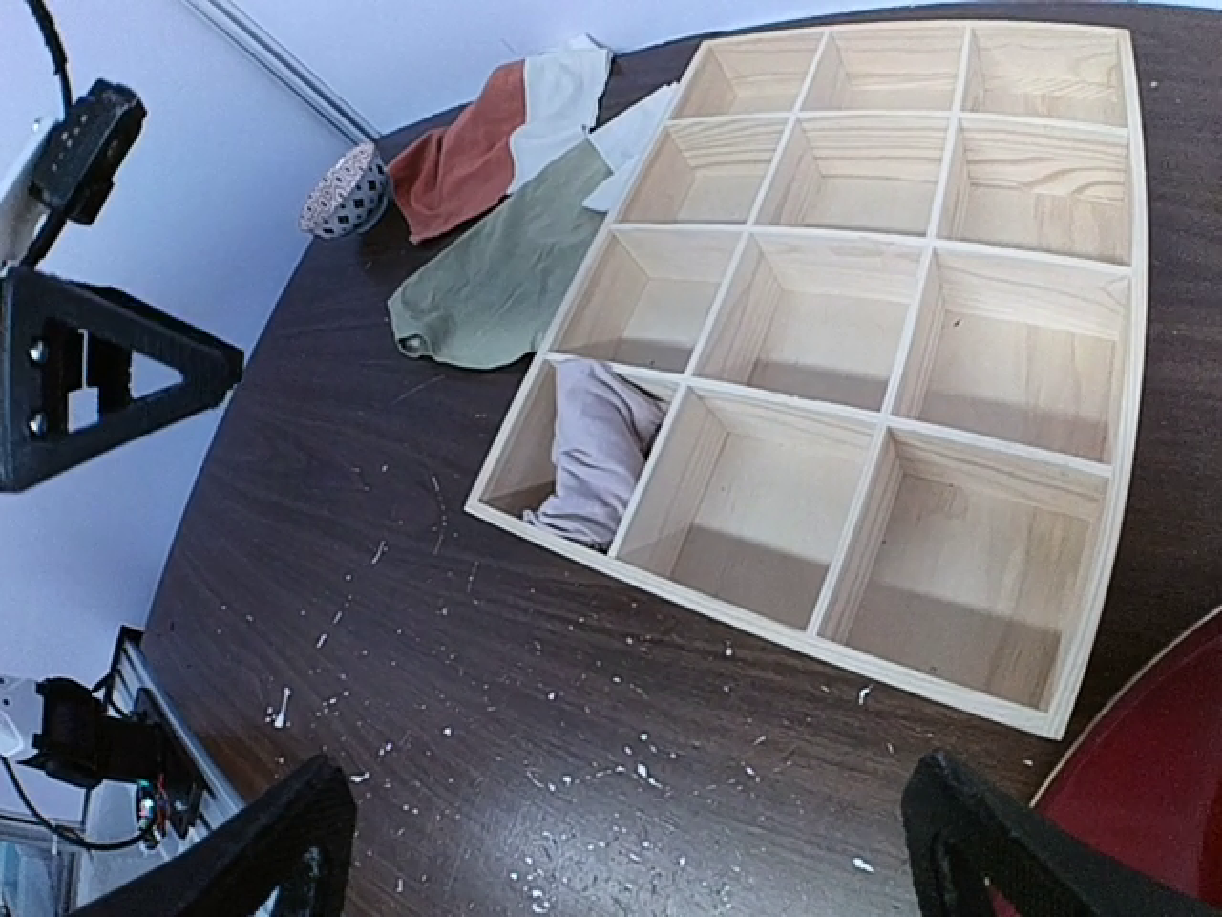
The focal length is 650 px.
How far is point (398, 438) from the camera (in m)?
0.441
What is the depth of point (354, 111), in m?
0.736
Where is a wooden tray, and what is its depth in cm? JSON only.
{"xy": [867, 266], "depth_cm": 26.6}
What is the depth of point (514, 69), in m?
0.523
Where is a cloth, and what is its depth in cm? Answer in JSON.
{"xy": [608, 421], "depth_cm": 29.1}
